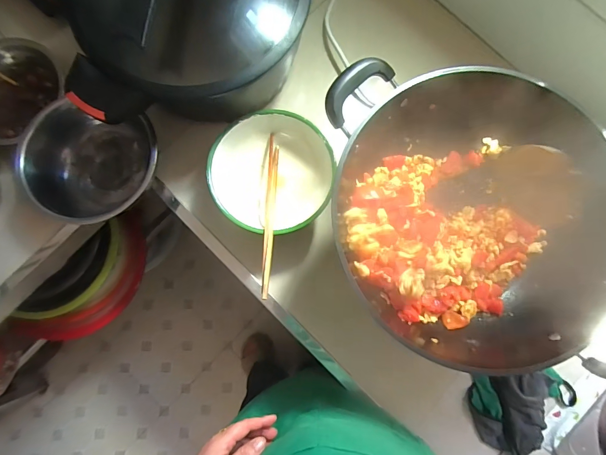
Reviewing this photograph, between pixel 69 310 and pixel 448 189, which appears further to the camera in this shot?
pixel 69 310

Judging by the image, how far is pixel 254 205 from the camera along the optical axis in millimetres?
555

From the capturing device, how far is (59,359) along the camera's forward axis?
3.971ft

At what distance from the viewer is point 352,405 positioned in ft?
1.650

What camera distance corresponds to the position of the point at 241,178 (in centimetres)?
54.8

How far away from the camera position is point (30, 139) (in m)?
0.532

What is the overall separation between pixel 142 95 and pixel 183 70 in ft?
0.234

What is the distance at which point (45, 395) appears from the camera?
121.1cm

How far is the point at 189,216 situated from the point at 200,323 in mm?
774

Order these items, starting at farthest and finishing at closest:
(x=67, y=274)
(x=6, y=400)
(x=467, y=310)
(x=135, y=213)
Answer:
(x=6, y=400) > (x=135, y=213) > (x=67, y=274) > (x=467, y=310)

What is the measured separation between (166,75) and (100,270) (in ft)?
1.851

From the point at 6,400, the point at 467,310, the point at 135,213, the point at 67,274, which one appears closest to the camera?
the point at 467,310

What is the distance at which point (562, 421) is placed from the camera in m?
0.534

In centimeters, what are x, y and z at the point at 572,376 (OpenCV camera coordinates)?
(42.3, 23.5, 55.1)

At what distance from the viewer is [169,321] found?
127.5 centimetres

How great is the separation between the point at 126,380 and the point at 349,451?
1119 millimetres

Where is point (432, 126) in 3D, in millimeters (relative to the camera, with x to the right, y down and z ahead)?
(179, -140, 484)

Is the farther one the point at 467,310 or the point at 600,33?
the point at 600,33

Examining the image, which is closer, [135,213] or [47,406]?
[135,213]

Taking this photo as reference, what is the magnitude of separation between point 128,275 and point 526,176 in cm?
89.0

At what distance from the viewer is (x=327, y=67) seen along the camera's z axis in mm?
619

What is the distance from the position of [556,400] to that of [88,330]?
3.199 ft

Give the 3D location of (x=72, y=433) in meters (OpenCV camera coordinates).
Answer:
(-0.785, 0.700, 1.190)
